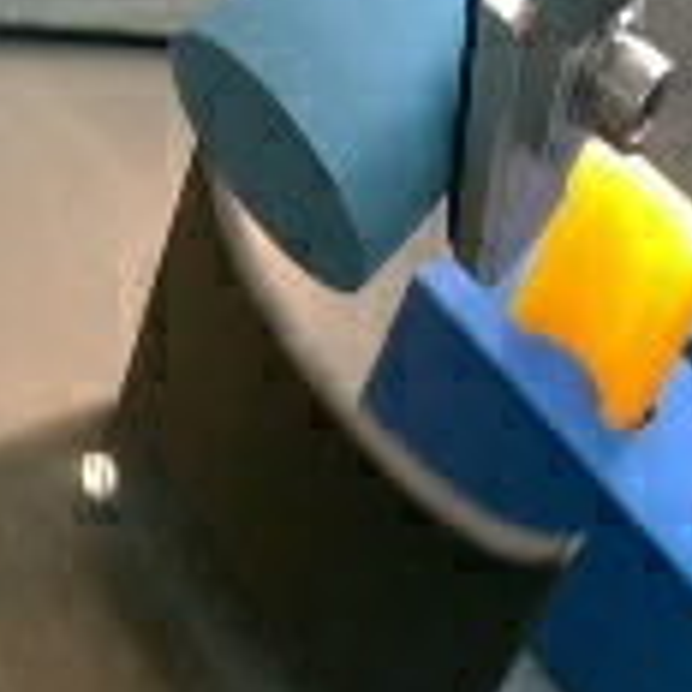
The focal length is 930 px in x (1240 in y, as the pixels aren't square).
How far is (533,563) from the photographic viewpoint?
0.635ft

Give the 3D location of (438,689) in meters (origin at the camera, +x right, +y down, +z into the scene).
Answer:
(0.021, 0.058, 0.212)

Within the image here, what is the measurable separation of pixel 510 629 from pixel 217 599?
0.252 ft

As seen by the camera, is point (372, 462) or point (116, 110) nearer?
point (372, 462)

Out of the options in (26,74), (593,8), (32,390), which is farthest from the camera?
(26,74)

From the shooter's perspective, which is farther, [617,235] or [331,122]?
[617,235]

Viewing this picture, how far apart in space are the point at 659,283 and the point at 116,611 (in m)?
0.174

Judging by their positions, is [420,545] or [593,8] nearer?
[593,8]

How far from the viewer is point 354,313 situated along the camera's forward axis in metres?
0.373

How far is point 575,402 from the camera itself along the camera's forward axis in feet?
0.964

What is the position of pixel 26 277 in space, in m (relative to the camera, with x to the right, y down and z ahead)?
(-0.101, -0.017, 0.294)

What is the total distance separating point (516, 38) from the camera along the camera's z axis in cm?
10.5

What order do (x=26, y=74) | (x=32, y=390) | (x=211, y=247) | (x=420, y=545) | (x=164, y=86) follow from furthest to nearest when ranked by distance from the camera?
1. (x=164, y=86)
2. (x=26, y=74)
3. (x=32, y=390)
4. (x=211, y=247)
5. (x=420, y=545)

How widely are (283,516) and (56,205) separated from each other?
144 millimetres

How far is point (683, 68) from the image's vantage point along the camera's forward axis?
58.8cm

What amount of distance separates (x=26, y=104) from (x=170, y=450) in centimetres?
15.8

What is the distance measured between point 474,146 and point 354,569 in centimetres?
12.1

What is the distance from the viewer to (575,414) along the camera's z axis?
0.948 feet

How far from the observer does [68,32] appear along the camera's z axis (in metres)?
0.409

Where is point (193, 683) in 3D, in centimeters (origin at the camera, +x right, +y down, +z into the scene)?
(-3.5, 5.8, 21.8)

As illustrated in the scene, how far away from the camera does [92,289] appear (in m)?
0.306

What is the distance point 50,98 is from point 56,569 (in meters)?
0.197

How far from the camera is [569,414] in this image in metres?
0.287
